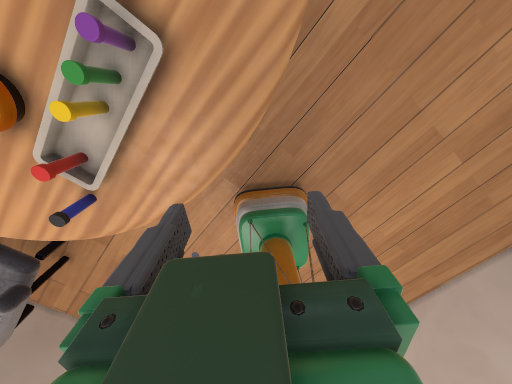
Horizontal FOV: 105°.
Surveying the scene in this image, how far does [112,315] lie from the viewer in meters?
0.07

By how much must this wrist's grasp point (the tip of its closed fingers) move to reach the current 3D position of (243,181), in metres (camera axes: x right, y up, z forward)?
(-0.072, 0.083, 1.091)

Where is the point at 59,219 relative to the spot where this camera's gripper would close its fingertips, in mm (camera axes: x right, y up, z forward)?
(-358, -35, 209)

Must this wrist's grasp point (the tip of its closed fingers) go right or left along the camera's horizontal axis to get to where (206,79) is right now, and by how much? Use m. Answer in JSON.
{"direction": "left", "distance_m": 0.080}

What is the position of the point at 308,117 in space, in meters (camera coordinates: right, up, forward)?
(0.287, 0.408, 1.080)

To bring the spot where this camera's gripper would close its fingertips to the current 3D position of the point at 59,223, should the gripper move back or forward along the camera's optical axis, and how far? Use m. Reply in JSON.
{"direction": "forward", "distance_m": 0.213}

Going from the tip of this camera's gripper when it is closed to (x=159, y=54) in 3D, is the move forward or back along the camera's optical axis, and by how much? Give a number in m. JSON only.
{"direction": "forward", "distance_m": 0.143}

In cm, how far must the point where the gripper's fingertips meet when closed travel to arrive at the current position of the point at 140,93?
30.5

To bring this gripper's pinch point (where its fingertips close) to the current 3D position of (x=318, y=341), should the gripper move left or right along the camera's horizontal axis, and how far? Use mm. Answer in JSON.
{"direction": "right", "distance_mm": 24}

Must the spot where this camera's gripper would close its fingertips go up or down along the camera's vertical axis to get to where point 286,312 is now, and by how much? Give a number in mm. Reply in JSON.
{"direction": "down", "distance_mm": 21}

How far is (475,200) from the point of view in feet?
4.39

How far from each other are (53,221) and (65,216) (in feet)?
0.07

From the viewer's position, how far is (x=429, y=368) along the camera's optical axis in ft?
4.95

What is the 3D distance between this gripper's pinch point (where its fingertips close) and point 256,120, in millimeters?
276

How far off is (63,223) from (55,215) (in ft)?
0.06

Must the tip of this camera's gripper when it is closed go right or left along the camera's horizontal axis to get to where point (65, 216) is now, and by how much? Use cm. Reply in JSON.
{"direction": "left", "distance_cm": 35.2}

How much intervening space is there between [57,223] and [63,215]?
0.02m

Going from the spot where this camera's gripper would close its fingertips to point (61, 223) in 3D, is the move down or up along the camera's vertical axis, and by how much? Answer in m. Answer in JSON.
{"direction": "down", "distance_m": 0.043}

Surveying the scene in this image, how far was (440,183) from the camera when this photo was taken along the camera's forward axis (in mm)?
1276

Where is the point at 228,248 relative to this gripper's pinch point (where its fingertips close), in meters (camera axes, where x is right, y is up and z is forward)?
(-0.201, -0.412, 1.340)
